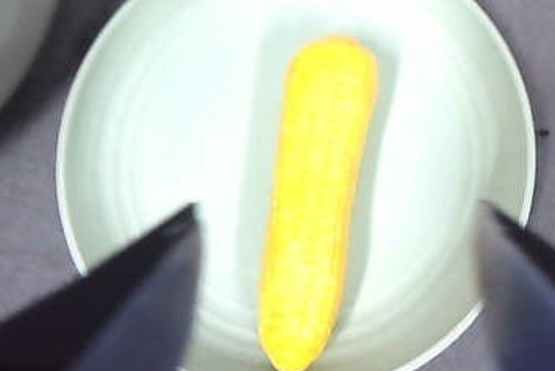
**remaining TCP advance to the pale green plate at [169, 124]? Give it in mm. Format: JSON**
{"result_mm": 180}

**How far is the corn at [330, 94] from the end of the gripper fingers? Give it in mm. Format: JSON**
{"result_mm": 153}

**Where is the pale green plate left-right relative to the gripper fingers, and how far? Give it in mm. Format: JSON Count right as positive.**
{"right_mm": -78}

